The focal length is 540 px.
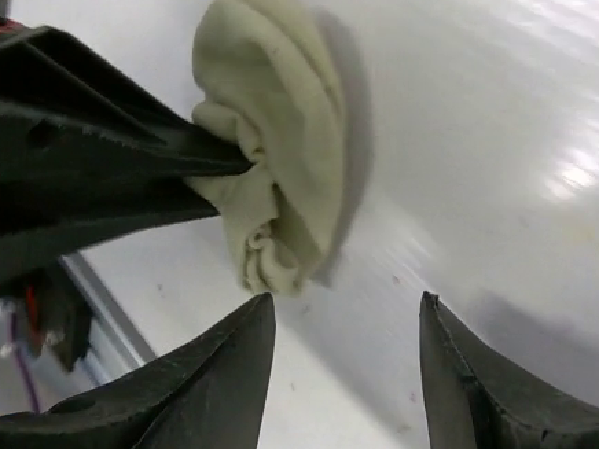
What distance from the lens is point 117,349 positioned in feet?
1.166

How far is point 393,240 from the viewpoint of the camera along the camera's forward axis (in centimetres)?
17.6

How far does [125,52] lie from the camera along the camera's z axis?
0.910ft

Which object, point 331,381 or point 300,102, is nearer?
point 300,102

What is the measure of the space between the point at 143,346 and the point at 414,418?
19.7 cm

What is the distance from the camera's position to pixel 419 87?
15.8cm

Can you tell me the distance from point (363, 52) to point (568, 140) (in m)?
0.071

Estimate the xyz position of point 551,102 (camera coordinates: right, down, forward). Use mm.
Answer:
(63, -31, 130)

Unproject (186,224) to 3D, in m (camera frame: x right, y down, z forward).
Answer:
(-0.054, 0.000, 0.267)

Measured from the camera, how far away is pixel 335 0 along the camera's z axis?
175 millimetres

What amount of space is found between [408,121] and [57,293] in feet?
0.989

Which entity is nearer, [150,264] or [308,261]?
[308,261]

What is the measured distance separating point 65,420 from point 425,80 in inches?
5.02

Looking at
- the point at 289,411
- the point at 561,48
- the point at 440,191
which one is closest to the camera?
the point at 561,48

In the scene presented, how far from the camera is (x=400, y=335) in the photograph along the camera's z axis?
181mm

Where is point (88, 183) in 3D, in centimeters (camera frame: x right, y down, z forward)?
(-6.5, -1.3, 17.7)

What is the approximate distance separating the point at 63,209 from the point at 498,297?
0.427ft

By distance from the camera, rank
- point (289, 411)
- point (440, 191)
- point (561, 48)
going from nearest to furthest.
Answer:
point (561, 48) < point (440, 191) < point (289, 411)

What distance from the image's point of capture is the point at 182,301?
11.25 inches

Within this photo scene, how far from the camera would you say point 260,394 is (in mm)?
132

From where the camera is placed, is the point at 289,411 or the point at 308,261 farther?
the point at 289,411

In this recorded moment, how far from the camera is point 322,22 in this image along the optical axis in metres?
0.181

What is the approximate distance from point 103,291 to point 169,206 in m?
0.190
